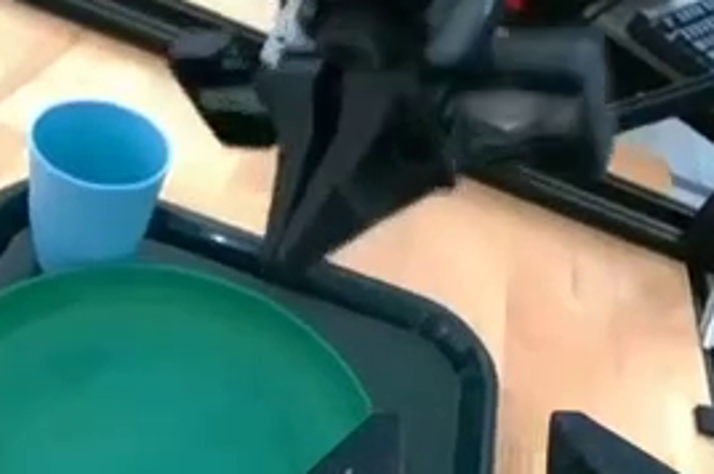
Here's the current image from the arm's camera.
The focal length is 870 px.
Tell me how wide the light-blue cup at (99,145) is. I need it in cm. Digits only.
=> 7.0
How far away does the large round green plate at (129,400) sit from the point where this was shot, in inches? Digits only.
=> 19.7
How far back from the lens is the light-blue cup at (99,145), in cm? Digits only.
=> 51.8
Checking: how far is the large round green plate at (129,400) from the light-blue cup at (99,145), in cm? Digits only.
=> 15.4
